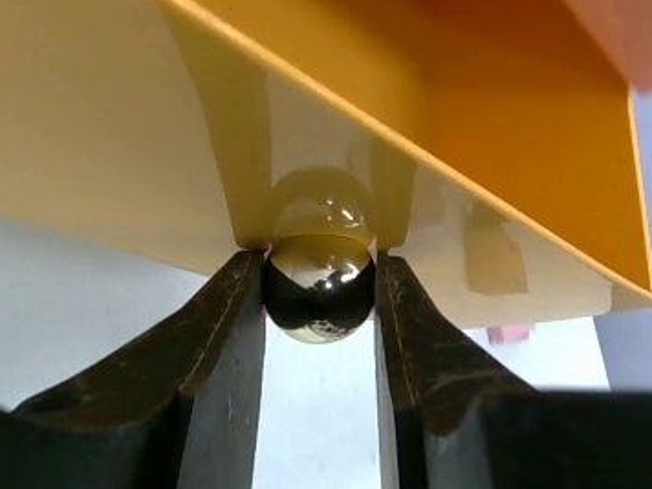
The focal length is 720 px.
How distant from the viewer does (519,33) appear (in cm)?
24.2

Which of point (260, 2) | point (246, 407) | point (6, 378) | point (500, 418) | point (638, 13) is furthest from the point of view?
point (6, 378)

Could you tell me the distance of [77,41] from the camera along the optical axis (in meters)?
0.087

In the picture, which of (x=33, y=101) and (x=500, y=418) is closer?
(x=500, y=418)

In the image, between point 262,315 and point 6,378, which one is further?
point 6,378

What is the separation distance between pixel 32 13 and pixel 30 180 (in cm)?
4.9

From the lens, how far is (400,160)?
0.117m

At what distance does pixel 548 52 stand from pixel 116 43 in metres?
0.182

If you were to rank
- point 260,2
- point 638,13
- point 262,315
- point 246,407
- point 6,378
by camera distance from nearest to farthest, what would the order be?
1. point 246,407
2. point 262,315
3. point 638,13
4. point 260,2
5. point 6,378

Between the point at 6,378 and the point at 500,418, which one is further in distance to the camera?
the point at 6,378

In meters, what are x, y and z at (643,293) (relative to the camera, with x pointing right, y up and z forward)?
(0.085, -0.013, 0.191)

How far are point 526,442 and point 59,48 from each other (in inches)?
3.03

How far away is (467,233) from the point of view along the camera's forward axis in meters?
0.147

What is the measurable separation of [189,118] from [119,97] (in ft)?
0.033

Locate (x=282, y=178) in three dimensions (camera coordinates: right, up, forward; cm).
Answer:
(-0.7, 1.1, 12.3)

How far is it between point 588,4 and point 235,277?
4.17 inches

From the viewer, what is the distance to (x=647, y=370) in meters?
0.702

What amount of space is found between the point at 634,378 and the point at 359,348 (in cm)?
45.0

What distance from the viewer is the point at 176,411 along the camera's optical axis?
7.7 cm

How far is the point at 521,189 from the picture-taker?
0.761 feet

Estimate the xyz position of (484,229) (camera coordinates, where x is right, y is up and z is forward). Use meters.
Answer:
(0.032, 0.003, 0.146)

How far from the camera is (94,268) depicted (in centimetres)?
26.1

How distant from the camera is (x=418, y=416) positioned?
2.69 inches
